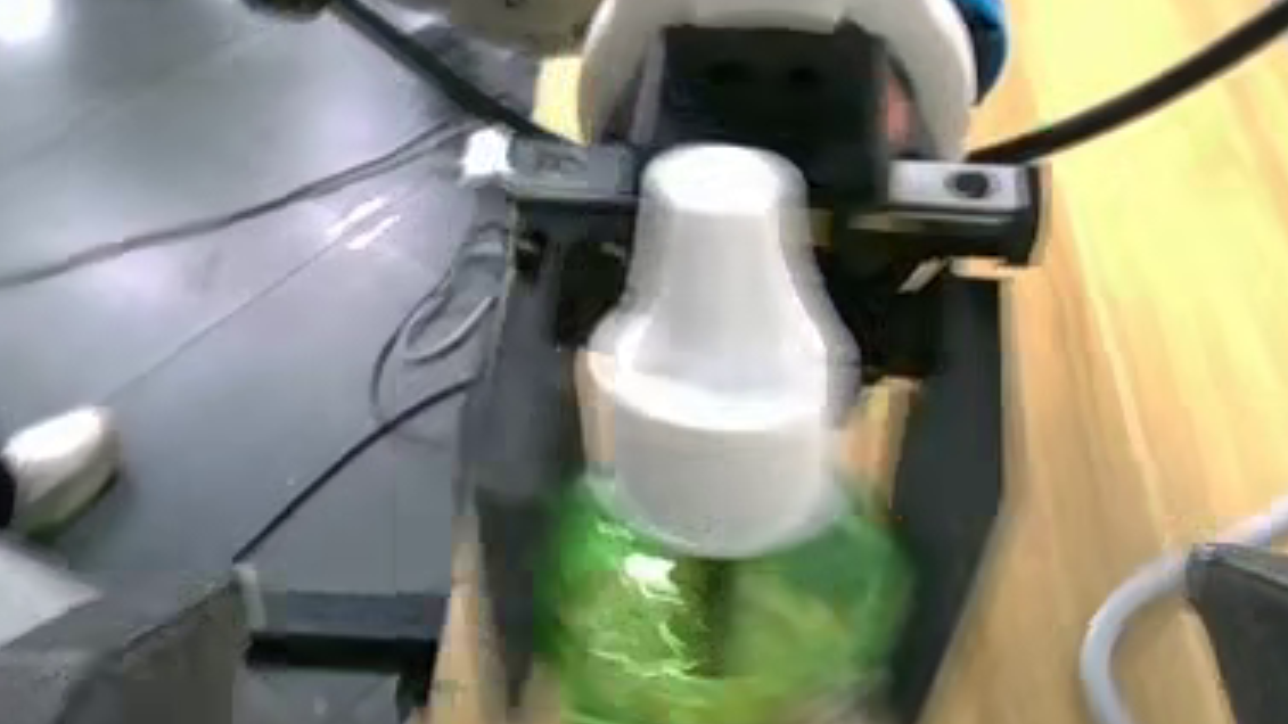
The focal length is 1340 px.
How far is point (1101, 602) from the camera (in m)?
0.345
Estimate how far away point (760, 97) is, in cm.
18.3
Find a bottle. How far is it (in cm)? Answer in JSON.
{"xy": [725, 582], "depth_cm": 14.4}
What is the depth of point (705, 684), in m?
0.147
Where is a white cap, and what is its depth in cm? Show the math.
Position in the image: (725, 360)
Edges: (720, 148), (720, 554)
Apparent size = 554 - 148 = 406 px
True size ≈ 4.1 cm
Depth = focal length × true size / apparent size = 1340 × 4.1 / 406 = 13.5 cm
